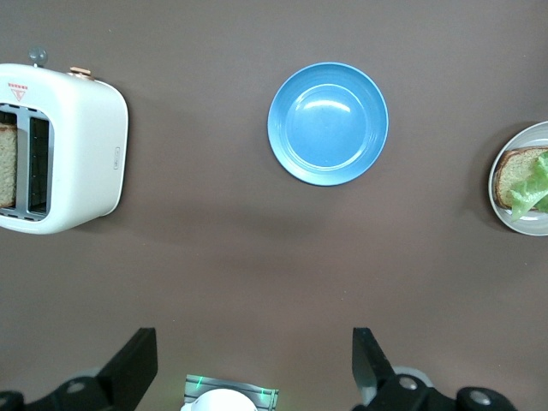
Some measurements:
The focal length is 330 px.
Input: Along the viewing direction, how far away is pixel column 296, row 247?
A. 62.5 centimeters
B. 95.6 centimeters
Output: A.
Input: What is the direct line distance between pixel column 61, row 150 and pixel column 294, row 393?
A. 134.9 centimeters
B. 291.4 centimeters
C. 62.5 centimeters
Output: C.
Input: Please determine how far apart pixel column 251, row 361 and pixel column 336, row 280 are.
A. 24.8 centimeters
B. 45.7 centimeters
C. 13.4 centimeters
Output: A.
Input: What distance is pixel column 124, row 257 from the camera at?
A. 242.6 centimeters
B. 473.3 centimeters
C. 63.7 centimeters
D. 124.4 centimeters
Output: C.
